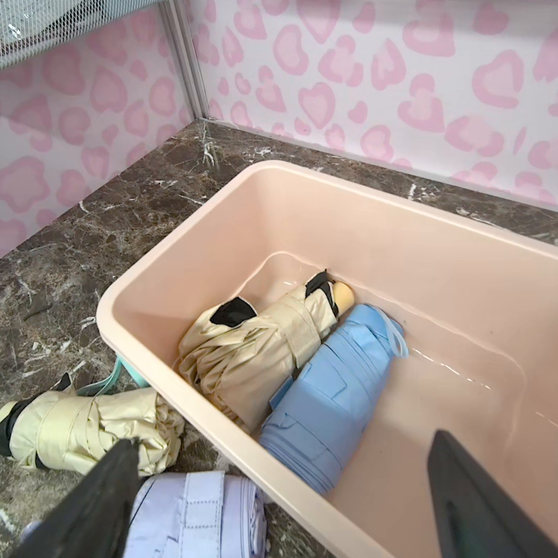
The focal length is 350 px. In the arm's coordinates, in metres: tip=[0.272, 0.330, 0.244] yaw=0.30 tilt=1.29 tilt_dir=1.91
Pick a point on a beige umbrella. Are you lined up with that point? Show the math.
Beige umbrella: pixel (255, 344)
Spot straight below the gripper: (306, 541)
Gap right in the image ~ -0.035 m
Gap up in the image ~ 0.135 m
Image right, in the arm's axes = (cos(yaw), sin(yaw)) = (cos(0.30), sin(0.30)) = (0.955, 0.296)
Image up, in the arm's axes = (-sin(yaw), cos(yaw)) = (-0.296, 0.955)
Move = gap right * image right + gap up * image up = -0.035 * (0.955, 0.296) + 0.135 * (-0.296, 0.955) = (-0.073, 0.119) m
Target = tip + move = (0.272, 0.330) + (-0.073, 0.119) = (0.199, 0.449) m
Distance to move = sqrt((-0.073)**2 + 0.119**2) = 0.140 m
Lined up (within 0.02 m)? 0.140 >= 0.02, so no
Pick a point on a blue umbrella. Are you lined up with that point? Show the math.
Blue umbrella: pixel (332, 394)
Spot straight below the gripper: (306, 541)
Gap right in the image ~ 0.024 m
Gap up in the image ~ 0.106 m
Image right, in the arm's axes = (cos(yaw), sin(yaw)) = (cos(0.30), sin(0.30)) = (0.955, 0.296)
Image up, in the arm's axes = (-sin(yaw), cos(yaw)) = (-0.296, 0.955)
Move = gap right * image right + gap up * image up = 0.024 * (0.955, 0.296) + 0.106 * (-0.296, 0.955) = (-0.008, 0.108) m
Target = tip + move = (0.272, 0.330) + (-0.008, 0.108) = (0.264, 0.438) m
Distance to move = sqrt((-0.008)**2 + 0.108**2) = 0.108 m
Lined up (within 0.02 m)? 0.108 >= 0.02, so no
